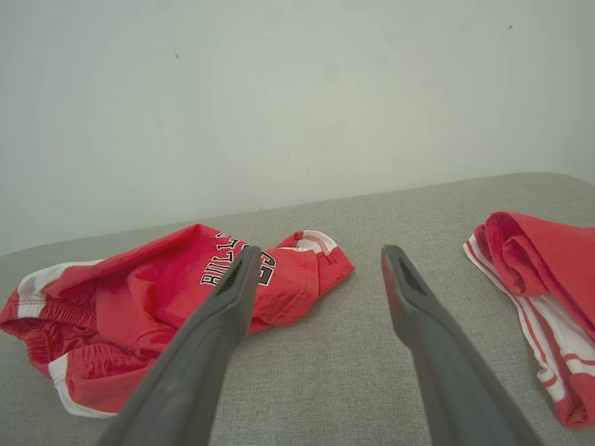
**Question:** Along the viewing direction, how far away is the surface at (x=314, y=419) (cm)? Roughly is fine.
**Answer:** 20

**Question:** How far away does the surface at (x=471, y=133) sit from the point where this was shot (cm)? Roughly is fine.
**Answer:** 53

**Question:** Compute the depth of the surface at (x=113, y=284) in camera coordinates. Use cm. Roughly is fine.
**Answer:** 28

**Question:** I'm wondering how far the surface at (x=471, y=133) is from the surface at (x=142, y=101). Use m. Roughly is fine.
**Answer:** 0.60

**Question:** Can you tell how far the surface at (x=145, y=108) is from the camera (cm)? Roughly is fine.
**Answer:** 58

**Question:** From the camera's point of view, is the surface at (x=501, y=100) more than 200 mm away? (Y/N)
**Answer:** Y

